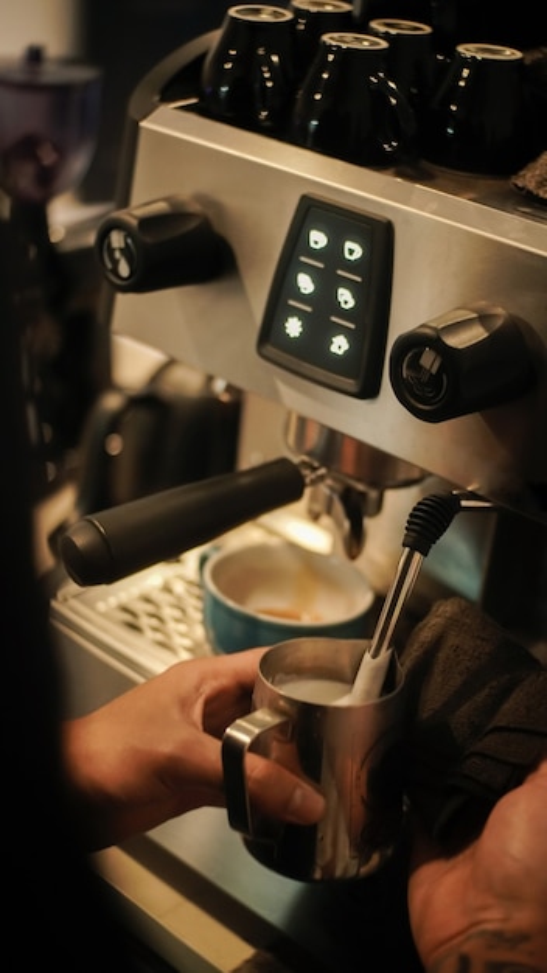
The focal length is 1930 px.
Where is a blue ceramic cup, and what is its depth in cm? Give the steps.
Location: (282, 596)
Endpoints: (204, 596), (373, 597)
Apparent size = √((373 − 204)² + (597 − 596)²) = 169 px
Real size ≈ 9.3 cm
Depth = focal length × real size ÷ apparent size = 1930 × 9.3 ÷ 169 = 106.2 cm
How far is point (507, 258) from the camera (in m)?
0.853
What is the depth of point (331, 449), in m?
0.972
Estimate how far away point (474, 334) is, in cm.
83.4
